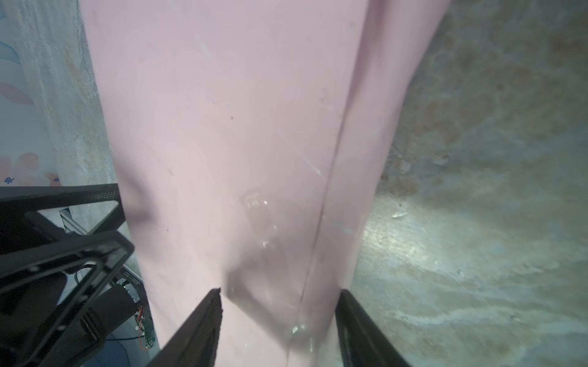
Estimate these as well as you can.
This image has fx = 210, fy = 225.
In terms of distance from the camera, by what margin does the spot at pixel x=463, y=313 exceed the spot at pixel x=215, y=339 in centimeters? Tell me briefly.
5.8 cm.
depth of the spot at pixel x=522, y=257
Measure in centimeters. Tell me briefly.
Roughly 10.4 cm from the viewpoint.
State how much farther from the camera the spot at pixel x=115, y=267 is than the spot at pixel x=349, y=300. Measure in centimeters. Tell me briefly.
I'd say 2.1 cm.
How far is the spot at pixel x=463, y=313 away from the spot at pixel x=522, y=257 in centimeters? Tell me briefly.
It's about 4.6 cm.
